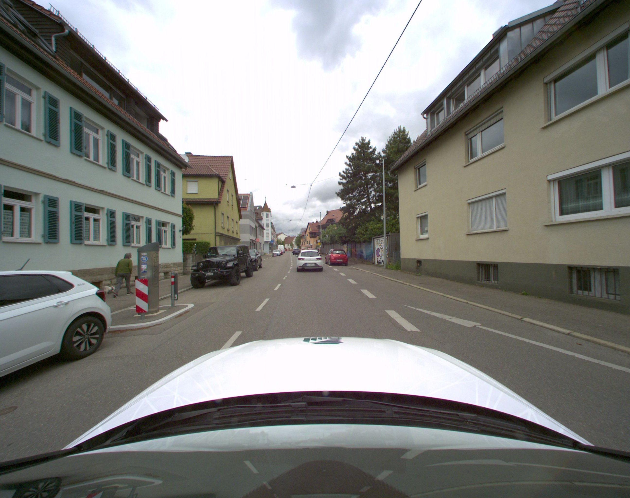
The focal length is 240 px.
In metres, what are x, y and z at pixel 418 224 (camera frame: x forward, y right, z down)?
(13.78, 5.78, -1.33)

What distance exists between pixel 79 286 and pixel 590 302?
35.7ft

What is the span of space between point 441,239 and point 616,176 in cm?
607

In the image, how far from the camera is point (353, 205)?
2225 centimetres

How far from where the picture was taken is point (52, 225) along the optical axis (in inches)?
280

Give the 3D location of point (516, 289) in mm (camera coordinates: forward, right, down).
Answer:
(7804, 6528, 1378)

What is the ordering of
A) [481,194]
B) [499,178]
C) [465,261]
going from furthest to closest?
[465,261] > [481,194] > [499,178]

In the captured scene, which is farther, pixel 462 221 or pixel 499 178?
pixel 462 221

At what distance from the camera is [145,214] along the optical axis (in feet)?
37.4

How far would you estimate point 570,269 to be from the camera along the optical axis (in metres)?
6.39

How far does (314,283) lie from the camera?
10222 millimetres

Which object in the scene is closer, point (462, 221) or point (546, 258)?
point (546, 258)

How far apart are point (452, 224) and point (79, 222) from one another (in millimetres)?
14441

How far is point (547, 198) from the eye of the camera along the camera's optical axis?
6863 mm

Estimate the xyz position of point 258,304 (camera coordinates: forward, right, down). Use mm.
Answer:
(6539, -1706, 1554)

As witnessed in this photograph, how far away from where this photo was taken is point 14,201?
6330mm

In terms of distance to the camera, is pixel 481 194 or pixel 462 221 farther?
pixel 462 221

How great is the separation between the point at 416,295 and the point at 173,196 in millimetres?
13965

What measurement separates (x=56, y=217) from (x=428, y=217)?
14846 millimetres

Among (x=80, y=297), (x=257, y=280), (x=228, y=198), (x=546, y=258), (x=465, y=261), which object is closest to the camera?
(x=80, y=297)

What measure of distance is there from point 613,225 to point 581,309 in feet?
6.76

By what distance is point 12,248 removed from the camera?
20.2 feet

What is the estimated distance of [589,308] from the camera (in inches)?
226
